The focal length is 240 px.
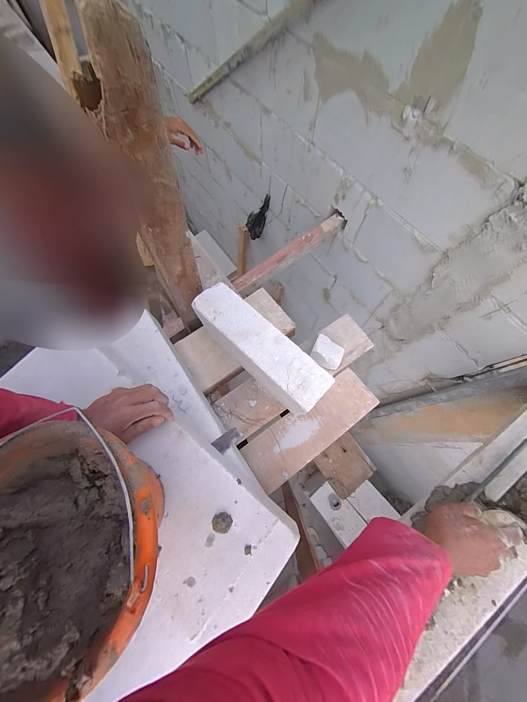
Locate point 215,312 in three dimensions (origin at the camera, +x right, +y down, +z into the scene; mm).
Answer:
(-88, -70, 448)

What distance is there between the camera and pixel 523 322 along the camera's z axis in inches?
23.49

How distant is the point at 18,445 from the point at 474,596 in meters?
0.753

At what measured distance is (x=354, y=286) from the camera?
108.2cm

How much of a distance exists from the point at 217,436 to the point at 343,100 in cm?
93.3

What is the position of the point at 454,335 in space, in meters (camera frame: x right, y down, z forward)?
(0.610, -0.050, 0.776)

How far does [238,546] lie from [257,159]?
4.645ft

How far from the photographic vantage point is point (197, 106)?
1.265m

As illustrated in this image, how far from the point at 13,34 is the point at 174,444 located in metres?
2.081

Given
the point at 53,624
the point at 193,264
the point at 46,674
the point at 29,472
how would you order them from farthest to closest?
the point at 193,264, the point at 29,472, the point at 53,624, the point at 46,674

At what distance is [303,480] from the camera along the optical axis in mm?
2215

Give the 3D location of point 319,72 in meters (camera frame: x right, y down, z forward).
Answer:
(0.152, -0.764, 0.666)

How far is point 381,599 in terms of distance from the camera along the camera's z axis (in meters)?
0.241

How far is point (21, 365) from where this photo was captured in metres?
0.466

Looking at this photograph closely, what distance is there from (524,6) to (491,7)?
4.5cm

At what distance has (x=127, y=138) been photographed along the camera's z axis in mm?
253

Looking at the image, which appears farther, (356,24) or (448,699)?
(448,699)

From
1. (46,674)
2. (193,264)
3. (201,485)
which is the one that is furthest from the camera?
(193,264)

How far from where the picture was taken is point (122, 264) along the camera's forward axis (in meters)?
1.950

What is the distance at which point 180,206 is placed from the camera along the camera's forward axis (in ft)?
1.192

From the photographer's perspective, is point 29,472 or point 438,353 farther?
point 438,353

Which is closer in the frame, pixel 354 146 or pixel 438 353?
pixel 354 146

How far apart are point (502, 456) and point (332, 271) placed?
0.865 m
